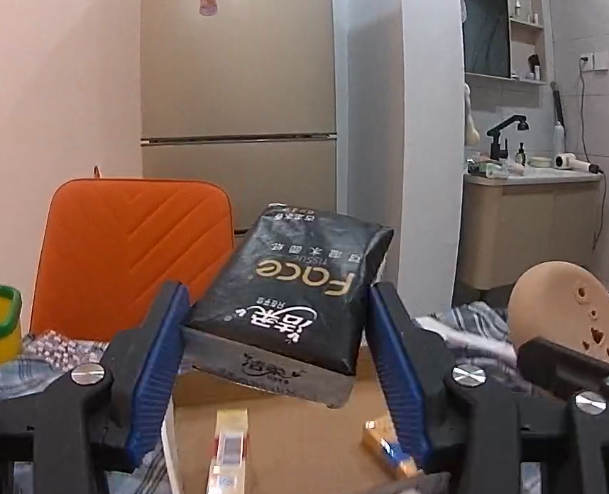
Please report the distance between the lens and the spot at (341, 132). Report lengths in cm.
The camera is 168.3 cm from the spot at (341, 132).
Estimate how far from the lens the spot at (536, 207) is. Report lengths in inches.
Maybe 58.1 in.
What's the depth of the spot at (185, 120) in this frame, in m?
1.012 m from the camera.
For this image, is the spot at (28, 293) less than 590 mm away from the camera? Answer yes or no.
no
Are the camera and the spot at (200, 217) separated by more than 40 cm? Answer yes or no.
yes
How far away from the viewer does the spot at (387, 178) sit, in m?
Approximately 1.411 m.
